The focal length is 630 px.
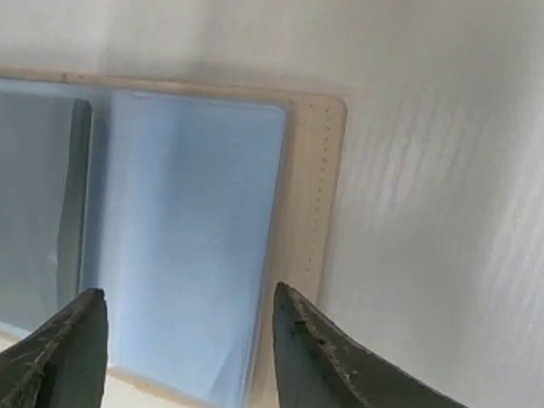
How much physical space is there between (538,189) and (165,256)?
4.40 inches

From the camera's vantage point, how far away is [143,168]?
20.7cm

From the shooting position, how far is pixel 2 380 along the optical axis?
0.086 metres

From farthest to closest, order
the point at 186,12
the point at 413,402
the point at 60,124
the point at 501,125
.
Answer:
the point at 60,124, the point at 186,12, the point at 501,125, the point at 413,402

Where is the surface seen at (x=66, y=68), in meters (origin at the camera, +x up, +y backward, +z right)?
(0.049, -0.218, -0.073)

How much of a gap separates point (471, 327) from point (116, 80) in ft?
0.444

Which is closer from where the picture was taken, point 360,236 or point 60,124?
point 360,236

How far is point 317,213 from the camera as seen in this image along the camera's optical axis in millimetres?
187

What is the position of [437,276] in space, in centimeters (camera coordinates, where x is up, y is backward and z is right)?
(-2.0, -17.5, 4.5)

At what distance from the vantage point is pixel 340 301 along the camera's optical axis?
18.6 cm

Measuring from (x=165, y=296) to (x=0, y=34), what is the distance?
11.9cm

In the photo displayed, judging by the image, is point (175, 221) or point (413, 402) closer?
point (413, 402)

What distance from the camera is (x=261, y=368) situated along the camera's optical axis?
19.6 centimetres

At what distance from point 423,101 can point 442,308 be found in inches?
2.21

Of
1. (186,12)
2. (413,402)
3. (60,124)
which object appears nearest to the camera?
(413,402)

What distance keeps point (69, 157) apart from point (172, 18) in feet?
0.200

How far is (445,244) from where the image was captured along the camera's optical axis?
17.4 cm

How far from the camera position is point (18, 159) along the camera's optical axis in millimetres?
226

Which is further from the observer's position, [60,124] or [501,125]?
[60,124]

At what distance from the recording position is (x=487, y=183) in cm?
16.9

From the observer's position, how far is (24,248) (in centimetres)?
22.5

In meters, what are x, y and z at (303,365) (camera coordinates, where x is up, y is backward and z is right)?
(-0.028, -0.109, 0.005)

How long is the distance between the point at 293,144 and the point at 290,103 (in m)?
0.012
